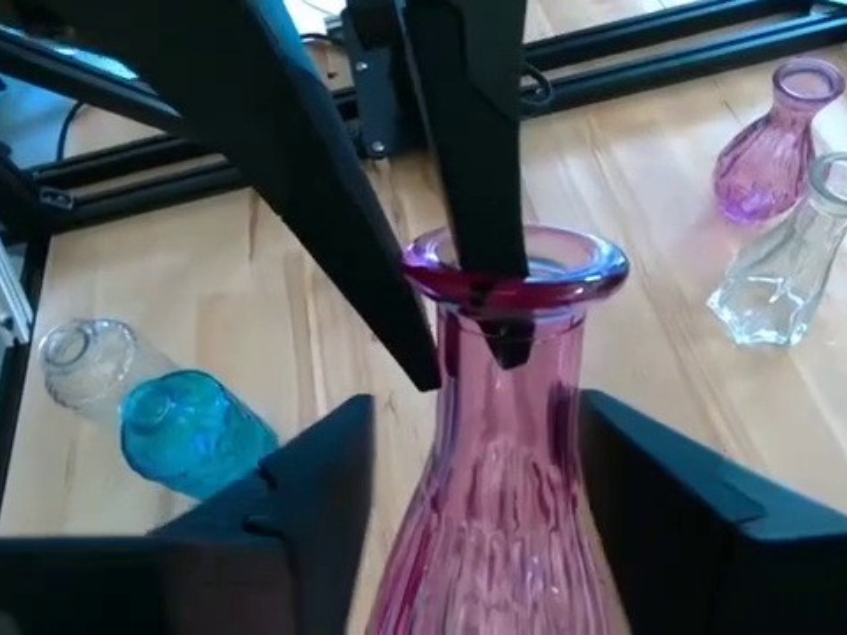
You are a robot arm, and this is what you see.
How much more must the gripper move forward for its fingers to be level with the blue vase near <198, 440>? Answer: 16.4cm
The blue vase near <198, 440>, left of the hand or right of it? Answer: left
To point the jaws dead-on at the pink vase near <768, 156>, how much should they move horizontally and vertically in the gripper's own frame? Answer: right 21.2cm; up 2.4cm
How far must I push the gripper forward so the fingertips line up with the pink vase near <768, 156>? Answer: 28.7cm
